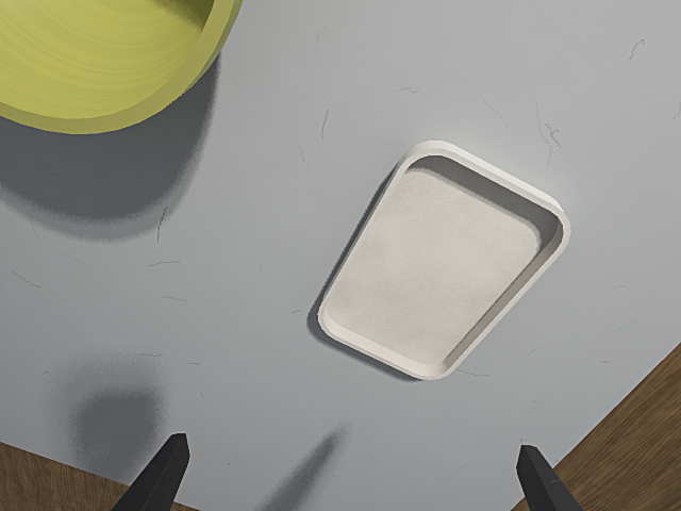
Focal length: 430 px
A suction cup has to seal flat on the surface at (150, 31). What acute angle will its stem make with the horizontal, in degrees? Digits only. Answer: 44
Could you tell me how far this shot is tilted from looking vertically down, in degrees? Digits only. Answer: 32
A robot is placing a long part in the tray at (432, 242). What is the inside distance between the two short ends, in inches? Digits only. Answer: 4
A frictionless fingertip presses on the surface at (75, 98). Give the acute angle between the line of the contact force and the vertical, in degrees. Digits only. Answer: 72
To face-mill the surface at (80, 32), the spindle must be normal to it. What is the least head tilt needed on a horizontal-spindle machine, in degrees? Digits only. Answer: 40
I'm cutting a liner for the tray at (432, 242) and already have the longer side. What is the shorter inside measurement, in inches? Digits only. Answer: 3
